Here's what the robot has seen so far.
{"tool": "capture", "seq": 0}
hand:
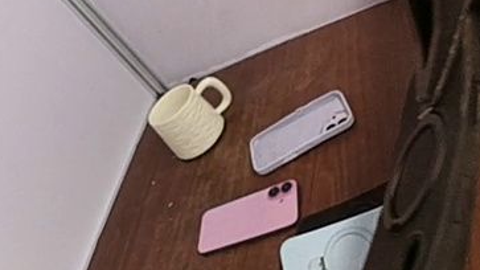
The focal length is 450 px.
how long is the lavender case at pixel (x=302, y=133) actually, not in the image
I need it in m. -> 0.156 m
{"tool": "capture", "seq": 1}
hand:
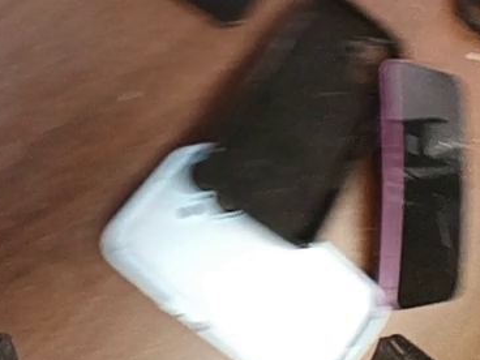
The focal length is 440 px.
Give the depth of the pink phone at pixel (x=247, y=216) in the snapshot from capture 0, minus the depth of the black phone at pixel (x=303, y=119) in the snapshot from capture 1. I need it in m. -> 0.311 m
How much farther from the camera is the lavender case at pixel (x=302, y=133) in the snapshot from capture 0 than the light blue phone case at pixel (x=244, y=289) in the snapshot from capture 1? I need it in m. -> 0.375 m
